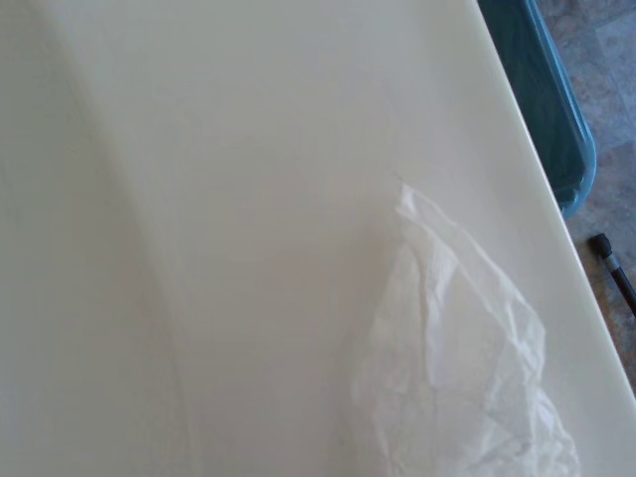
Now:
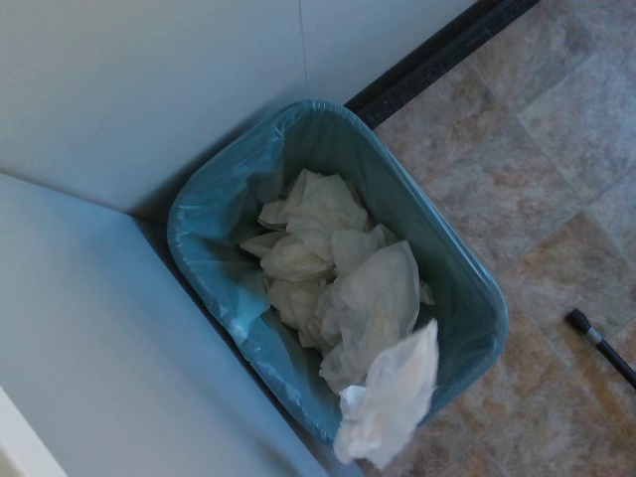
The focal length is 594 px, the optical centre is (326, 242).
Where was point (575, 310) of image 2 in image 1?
[601, 234]
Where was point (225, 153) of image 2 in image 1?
out of view
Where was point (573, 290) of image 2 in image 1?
[603, 216]
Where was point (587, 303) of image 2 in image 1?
[612, 231]
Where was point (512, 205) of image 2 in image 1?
hidden
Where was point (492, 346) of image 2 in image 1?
[573, 200]
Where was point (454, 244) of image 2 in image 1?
[563, 88]
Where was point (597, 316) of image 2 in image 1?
[618, 246]
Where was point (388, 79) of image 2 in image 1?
out of view
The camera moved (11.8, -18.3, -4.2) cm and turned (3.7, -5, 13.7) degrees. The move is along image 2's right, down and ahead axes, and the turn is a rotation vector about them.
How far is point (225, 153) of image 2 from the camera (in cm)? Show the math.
Match in image 1: out of view, so can't triangulate
Depth ≈ 70.0 cm
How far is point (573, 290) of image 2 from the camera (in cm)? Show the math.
Match in image 1: (603, 216)
Lens distortion: small
Corrected for the turn = (603, 216) rotated by (-3.7, 5, -13.7) degrees = (657, 180)
Shift in y = 180 − 290 = -110 px
Pixels from centre = 180 − 242 = -62 px
Depth = (focal length × move down − pixels from centre × move ahead) / shift = (594 × (-18.3) − (-62) × (-4.2)) / (-110) = (-10870.2 − 260.4) / (-110) = -11130.6 / (-110) = 101.2 cm
